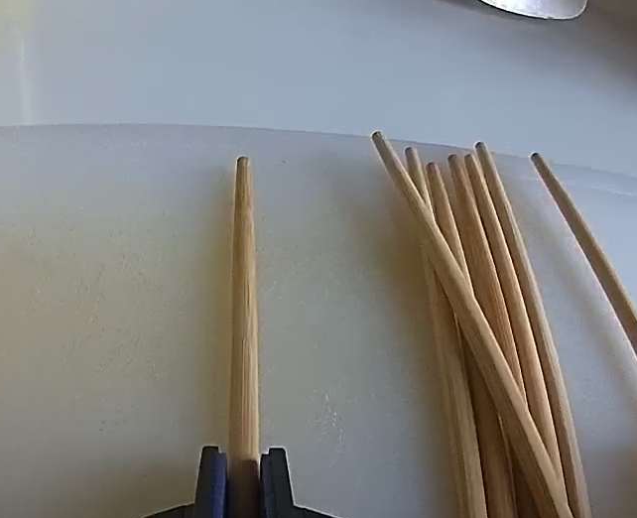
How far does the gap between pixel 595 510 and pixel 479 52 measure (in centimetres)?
25.9

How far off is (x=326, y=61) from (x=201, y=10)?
0.08 metres

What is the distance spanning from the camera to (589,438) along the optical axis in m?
0.15

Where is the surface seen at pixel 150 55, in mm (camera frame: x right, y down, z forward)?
(-73, -93, 255)

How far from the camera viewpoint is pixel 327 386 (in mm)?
148

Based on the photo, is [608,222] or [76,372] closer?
[76,372]

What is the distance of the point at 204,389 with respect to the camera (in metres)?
0.14

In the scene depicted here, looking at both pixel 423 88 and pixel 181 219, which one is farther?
pixel 423 88

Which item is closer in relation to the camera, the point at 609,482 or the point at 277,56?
the point at 609,482

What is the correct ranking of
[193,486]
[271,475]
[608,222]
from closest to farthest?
[271,475], [193,486], [608,222]

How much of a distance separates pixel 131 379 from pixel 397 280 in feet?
0.27

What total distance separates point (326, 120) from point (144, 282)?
0.11 metres

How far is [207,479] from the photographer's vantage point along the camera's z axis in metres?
0.10

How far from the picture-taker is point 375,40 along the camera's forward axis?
0.996 feet

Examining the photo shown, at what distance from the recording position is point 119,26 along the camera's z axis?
0.27 m

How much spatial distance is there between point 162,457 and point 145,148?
4.35 inches

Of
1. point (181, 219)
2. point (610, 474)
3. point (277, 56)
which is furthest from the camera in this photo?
point (277, 56)

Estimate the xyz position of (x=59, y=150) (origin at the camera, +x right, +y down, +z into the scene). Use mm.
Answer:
(-86, -38, 190)

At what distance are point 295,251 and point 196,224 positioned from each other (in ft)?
0.10

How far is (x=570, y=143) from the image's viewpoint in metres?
0.28

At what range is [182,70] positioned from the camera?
0.818ft

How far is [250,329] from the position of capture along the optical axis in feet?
0.50

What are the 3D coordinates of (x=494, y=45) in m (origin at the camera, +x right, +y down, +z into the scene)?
(0.106, -0.126, 0.334)
